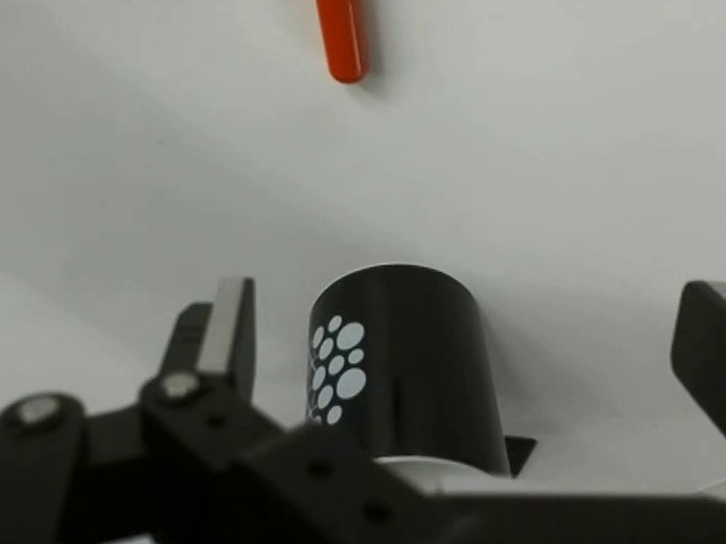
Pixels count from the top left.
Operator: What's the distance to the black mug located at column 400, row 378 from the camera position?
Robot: 30.3 centimeters
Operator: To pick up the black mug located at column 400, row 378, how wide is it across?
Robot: 7.6 centimeters
